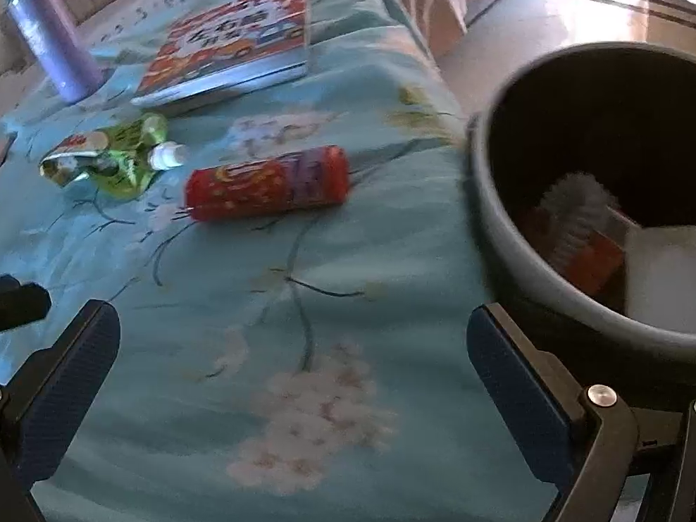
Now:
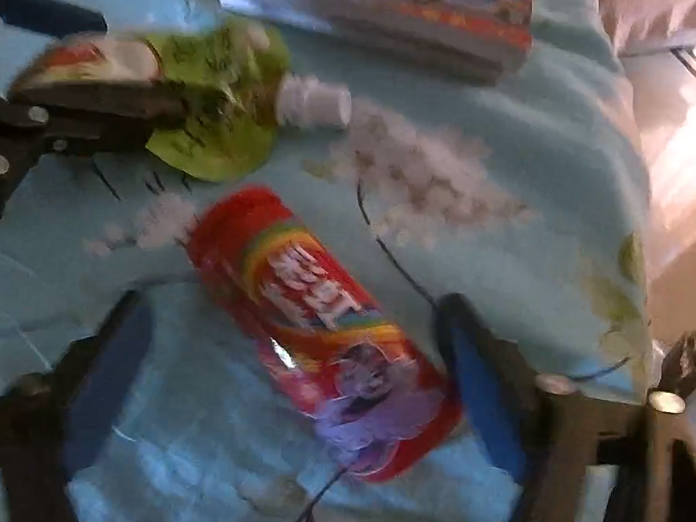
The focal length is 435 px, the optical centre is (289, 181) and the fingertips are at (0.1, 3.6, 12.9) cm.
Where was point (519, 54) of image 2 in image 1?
[302, 50]
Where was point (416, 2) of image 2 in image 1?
[241, 58]
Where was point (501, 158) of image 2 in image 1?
[319, 102]
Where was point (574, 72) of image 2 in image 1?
[350, 40]
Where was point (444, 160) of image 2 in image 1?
[287, 118]
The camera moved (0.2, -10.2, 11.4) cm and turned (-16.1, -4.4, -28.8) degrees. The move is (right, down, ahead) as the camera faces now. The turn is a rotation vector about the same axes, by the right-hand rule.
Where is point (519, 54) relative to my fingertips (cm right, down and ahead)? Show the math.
Match in image 1: (302, 50)
Lens distortion: too large to triangulate
Depth by eye ~ 16.1 cm
Right of the camera ~ 9.8 cm
Down from the camera ~ -5.4 cm
From the fingertips = (right, down, depth) - fingertips = (9.8, -5.4, 16.1) - (0.1, 3.6, 12.9) = (9.7, -9.0, 3.2) cm
If I closed now, would that point be between the fingertips? no
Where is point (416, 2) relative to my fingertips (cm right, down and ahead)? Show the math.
Match in image 1: (241, 58)
Lens distortion: too large to triangulate
Depth by eye ~ 18.1 cm
Right of the camera ~ 5.8 cm
Down from the camera ~ -8.2 cm
From the fingertips = (right, down, depth) - fingertips = (5.8, -8.2, 18.1) - (0.1, 3.6, 12.9) = (5.7, -11.8, 5.2) cm
If I closed now, would that point be between the fingertips? no
